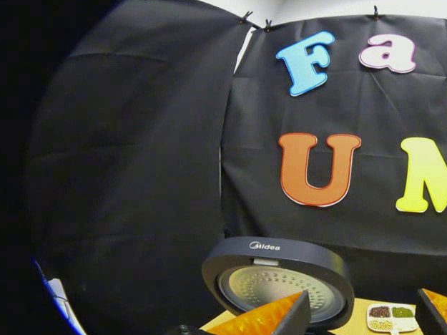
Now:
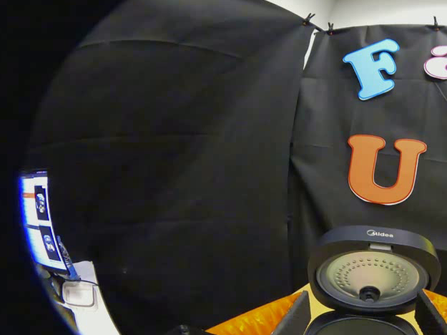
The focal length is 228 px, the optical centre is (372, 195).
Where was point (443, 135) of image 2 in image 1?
[379, 128]
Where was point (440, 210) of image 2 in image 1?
[381, 209]
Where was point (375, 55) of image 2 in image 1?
[308, 49]
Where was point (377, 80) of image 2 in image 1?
[310, 74]
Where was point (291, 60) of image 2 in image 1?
[223, 60]
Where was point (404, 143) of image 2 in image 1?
[337, 139]
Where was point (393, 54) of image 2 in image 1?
[328, 47]
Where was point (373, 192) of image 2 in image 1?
[307, 194]
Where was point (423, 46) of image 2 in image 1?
[360, 37]
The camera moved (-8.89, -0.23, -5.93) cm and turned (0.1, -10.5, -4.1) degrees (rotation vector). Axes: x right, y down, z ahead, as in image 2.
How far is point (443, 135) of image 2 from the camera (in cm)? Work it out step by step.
Same point in image 1: (379, 128)
Lens distortion: too large to triangulate
Depth ≈ 81.7 cm
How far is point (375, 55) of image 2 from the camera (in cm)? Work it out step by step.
Same point in image 1: (308, 49)
Lens distortion: too large to triangulate
Depth ≈ 85.9 cm
